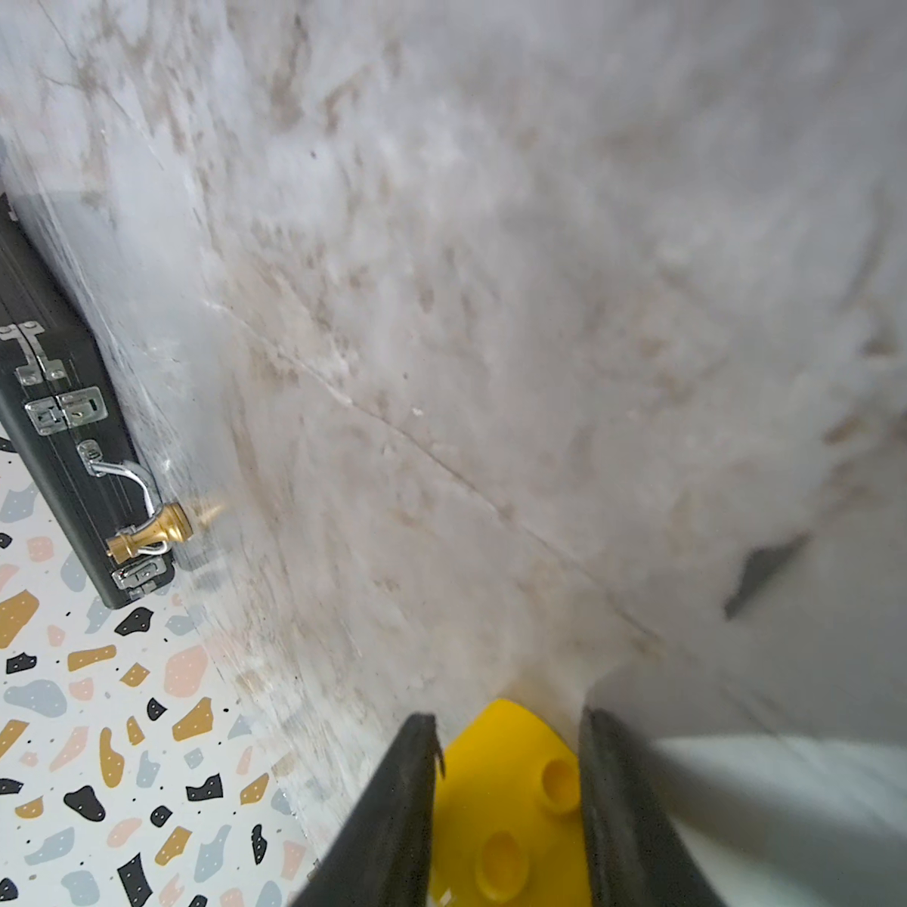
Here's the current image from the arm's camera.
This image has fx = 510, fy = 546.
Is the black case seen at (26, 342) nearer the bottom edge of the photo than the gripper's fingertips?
No.
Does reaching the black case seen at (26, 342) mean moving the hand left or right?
left
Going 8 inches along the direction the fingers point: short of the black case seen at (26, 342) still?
Yes.
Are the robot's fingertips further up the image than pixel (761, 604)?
No.
